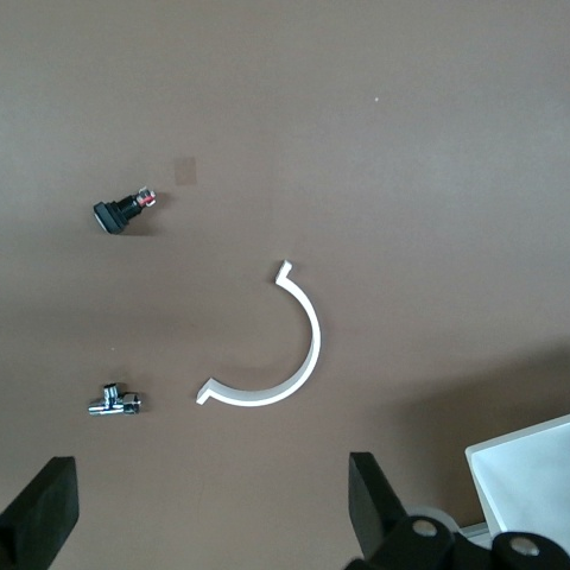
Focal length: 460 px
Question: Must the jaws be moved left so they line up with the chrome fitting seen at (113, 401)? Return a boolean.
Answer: True

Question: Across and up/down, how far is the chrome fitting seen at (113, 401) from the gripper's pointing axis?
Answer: It's 15 cm left and 10 cm down in the gripper's frame.

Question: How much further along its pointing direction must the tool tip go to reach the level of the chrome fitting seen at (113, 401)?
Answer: 38 cm or so.

